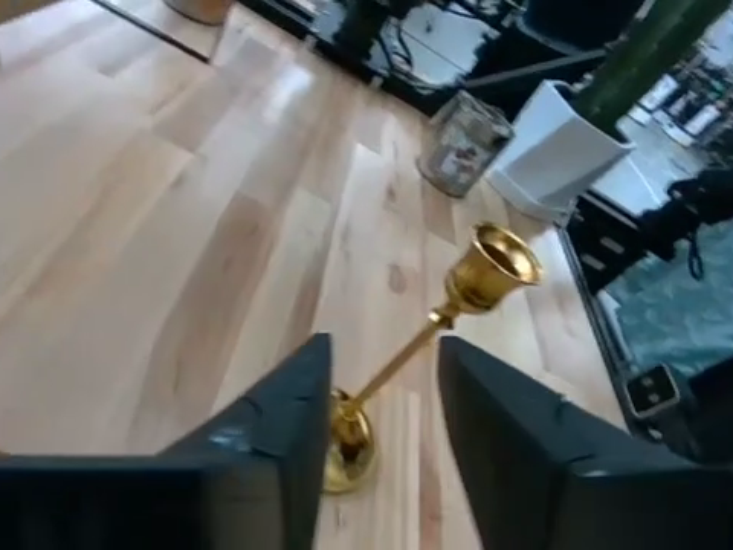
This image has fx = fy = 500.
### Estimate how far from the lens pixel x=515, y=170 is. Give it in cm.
67.7 cm

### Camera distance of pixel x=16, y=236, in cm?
26.9 cm

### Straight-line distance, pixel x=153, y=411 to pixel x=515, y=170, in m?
0.570 m

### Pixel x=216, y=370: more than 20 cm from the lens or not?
yes

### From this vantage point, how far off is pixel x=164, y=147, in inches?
15.3 in

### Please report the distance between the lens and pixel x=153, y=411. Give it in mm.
246 mm

